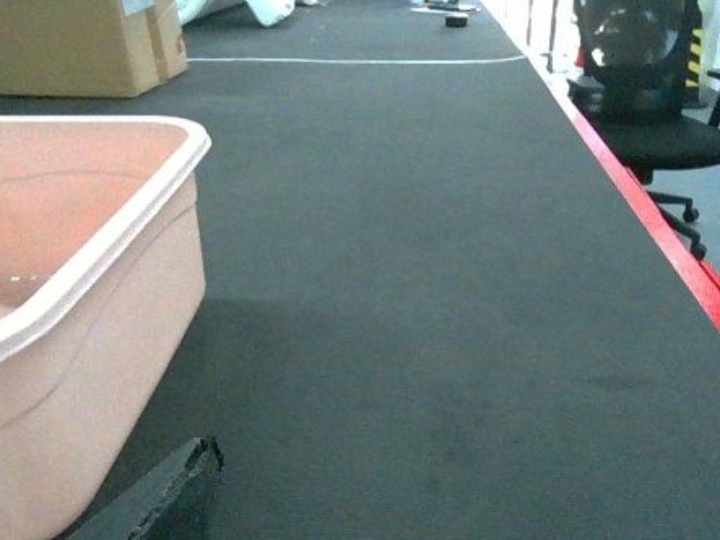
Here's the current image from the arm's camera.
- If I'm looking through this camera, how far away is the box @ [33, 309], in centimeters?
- It's about 27.8 centimeters away.
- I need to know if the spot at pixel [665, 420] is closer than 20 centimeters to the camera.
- no
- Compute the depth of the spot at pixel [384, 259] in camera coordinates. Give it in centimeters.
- Approximately 63.5 centimeters.
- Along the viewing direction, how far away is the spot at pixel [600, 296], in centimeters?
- 55.7 centimeters from the camera.
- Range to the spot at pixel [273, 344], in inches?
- Roughly 20.0 inches from the viewpoint.
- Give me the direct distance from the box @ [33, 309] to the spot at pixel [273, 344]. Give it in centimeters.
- Best guess: 24.4 centimeters.
